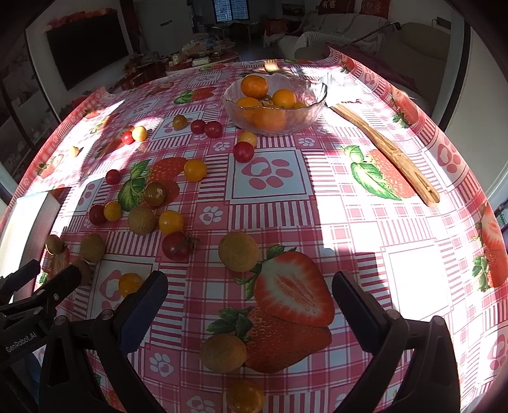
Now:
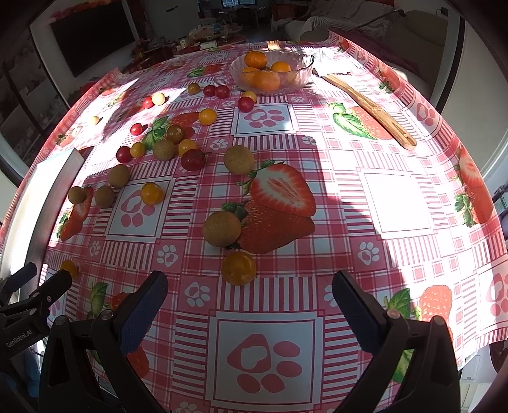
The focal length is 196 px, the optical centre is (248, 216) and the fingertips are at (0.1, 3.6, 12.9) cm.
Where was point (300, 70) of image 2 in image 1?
[312, 106]
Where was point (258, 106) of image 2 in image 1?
[259, 153]
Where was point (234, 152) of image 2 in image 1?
[231, 246]
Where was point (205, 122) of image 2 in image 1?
[192, 177]
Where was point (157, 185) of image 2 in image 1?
[138, 275]
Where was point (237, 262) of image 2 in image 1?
[243, 396]
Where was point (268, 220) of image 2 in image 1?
[277, 334]
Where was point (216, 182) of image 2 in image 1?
[210, 276]
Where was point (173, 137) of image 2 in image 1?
[152, 200]
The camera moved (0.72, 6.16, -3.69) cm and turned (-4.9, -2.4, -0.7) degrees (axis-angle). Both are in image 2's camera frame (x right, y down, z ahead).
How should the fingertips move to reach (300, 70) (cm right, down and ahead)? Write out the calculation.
In image 1: (312, 106)
Lens distortion: too large to triangulate
Depth by eye ≈ 18.9 cm
Right of the camera ≈ 6.5 cm
Down from the camera ≈ -18.4 cm
Offset = (right, down, depth) - fingertips = (6.5, -18.4, 18.9) - (0.1, 3.6, 12.9) = (6.4, -22.0, 6.0) cm
Would closing now pinch that exact spot? no
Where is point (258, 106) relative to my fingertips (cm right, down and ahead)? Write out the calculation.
In image 1: (259, 153)
Lens distortion: too large to triangulate
Depth by eye ≈ 22.7 cm
Right of the camera ≈ 1.3 cm
Down from the camera ≈ -14.4 cm
Offset = (right, down, depth) - fingertips = (1.3, -14.4, 22.7) - (0.1, 3.6, 12.9) = (1.2, -18.0, 9.8) cm
Would closing now pinch that exact spot? no
